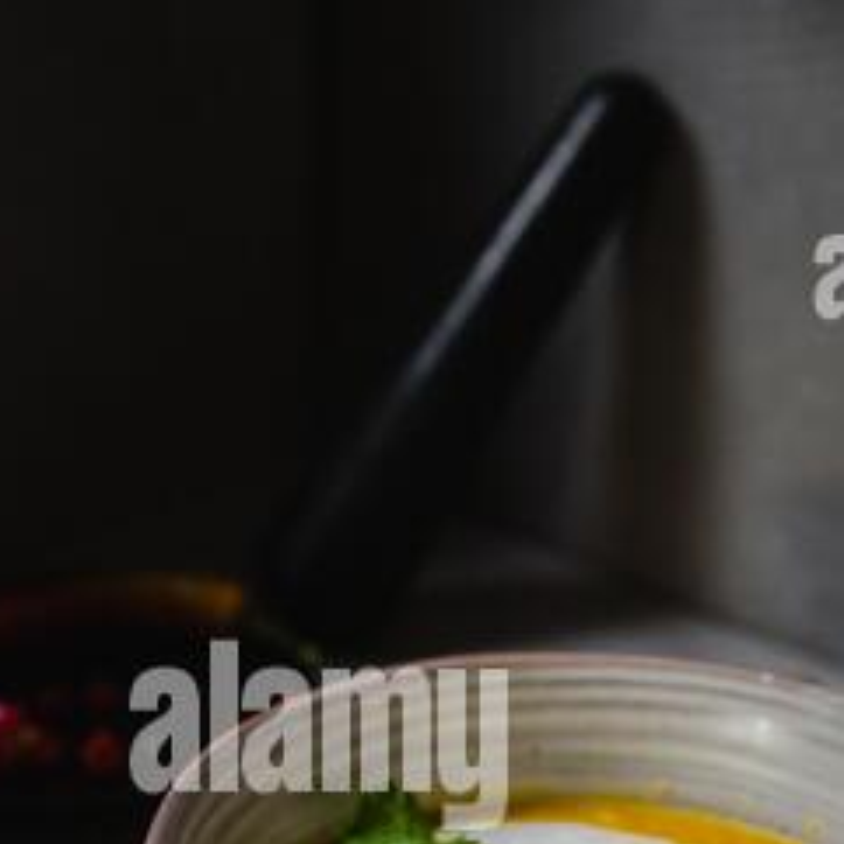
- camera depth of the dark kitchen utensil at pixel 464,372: 34.0 inches
